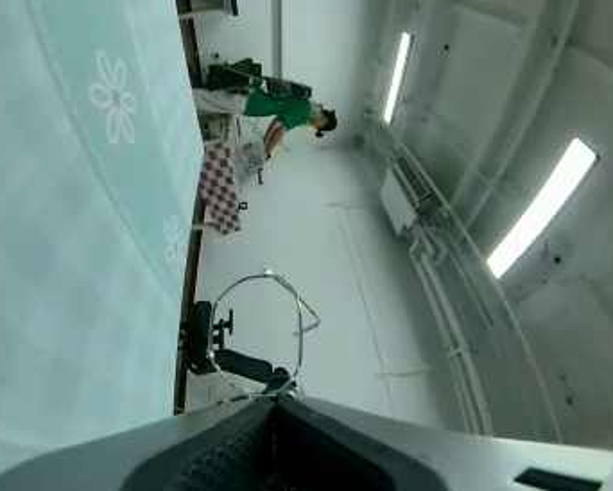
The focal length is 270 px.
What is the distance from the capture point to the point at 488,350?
8.949 ft

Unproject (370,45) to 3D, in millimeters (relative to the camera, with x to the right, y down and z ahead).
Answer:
(1100, -3232, 3908)

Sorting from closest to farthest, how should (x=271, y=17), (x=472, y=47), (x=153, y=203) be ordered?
(x=153, y=203)
(x=472, y=47)
(x=271, y=17)

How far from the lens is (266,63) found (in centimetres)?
382.4

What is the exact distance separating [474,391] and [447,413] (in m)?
0.497

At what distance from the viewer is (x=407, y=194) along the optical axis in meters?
3.566

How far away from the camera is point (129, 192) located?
403mm

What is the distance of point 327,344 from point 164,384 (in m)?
2.507

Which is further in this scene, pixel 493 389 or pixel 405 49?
pixel 405 49

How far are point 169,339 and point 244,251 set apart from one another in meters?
2.920

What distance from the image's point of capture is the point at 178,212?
2.200ft

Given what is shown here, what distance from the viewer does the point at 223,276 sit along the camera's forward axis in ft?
10.207

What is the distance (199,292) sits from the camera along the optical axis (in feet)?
9.596

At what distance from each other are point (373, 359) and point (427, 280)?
44.46 inches

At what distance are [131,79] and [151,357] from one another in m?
0.523

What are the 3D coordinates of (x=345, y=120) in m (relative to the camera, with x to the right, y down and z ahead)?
(0.747, -2.317, 4.887)

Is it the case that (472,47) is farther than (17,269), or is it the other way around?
(472,47)

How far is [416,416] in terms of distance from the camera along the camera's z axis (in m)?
2.394

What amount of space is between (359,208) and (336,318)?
6.287 ft

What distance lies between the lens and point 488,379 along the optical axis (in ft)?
8.322

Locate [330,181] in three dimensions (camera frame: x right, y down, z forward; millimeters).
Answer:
(419, -1081, 4597)

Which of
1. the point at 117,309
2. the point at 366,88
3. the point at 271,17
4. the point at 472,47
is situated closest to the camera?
the point at 117,309
